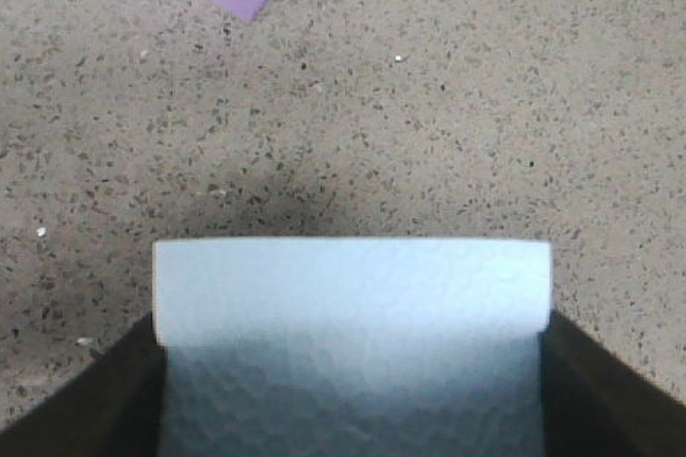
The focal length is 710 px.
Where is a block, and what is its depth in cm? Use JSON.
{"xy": [351, 425], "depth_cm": 10.1}
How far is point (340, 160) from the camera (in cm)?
25.4
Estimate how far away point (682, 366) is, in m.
0.28
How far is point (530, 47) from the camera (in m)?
0.29
